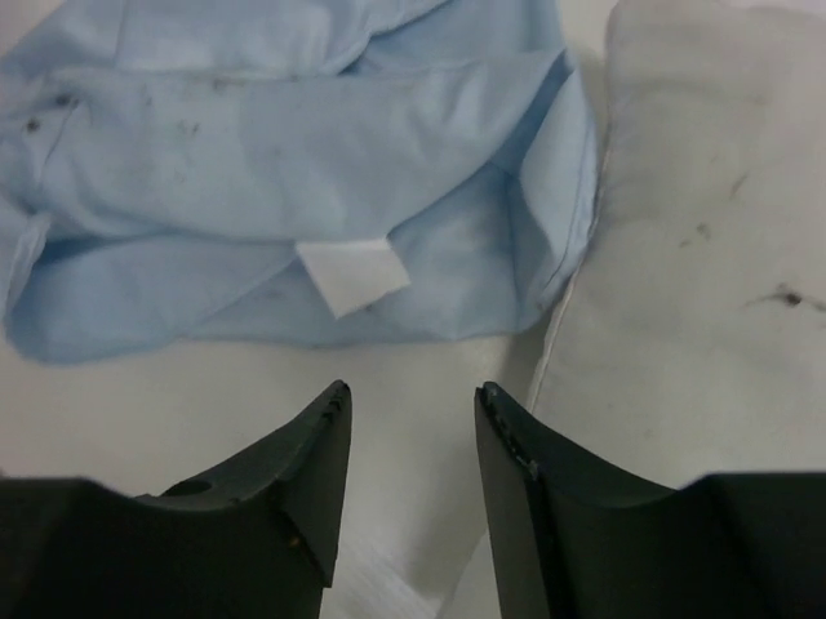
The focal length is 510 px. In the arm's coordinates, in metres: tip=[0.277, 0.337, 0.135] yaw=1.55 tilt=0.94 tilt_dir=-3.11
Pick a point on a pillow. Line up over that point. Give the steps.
Pillow: pixel (684, 366)
Where the gripper would land: (434, 376)
Gap right in the picture ≈ 0.086 m
Gap up in the picture ≈ 0.007 m
Picture right, in the arm's axes = (cos(yaw), sin(yaw)) = (cos(1.55), sin(1.55)) = (0.021, 1.000)
Picture up, in the arm's axes = (-sin(yaw), cos(yaw)) = (-1.000, 0.021)
Move = gap right · picture right + gap up · picture up = 0.086 · (0.021, 1.000) + 0.007 · (-1.000, 0.021) = (-0.005, 0.086) m
Target = tip + move = (0.277, 0.337) + (-0.005, 0.086) = (0.272, 0.423) m
Length of the move = √((-0.005)² + 0.086²) = 0.086 m
Lined up to begin with (within 0.02 m)? 0.086 ≥ 0.02, so no
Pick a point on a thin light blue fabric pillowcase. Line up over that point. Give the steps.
Thin light blue fabric pillowcase: pixel (199, 148)
Where the gripper would land: (434, 376)
Gap right in the picture ≈ -0.128 m
Gap up in the picture ≈ 0.127 m
Picture right, in the arm's axes = (cos(yaw), sin(yaw)) = (cos(1.55), sin(1.55)) = (0.021, 1.000)
Picture up, in the arm's axes = (-sin(yaw), cos(yaw)) = (-1.000, 0.021)
Move = gap right · picture right + gap up · picture up = -0.128 · (0.021, 1.000) + 0.127 · (-1.000, 0.021) = (-0.130, -0.125) m
Target = tip + move = (0.277, 0.337) + (-0.130, -0.125) = (0.147, 0.212) m
Length of the move = √((-0.130)² + (-0.125)²) = 0.180 m
Lined up to begin with (within 0.02 m)? 0.180 ≥ 0.02, so no
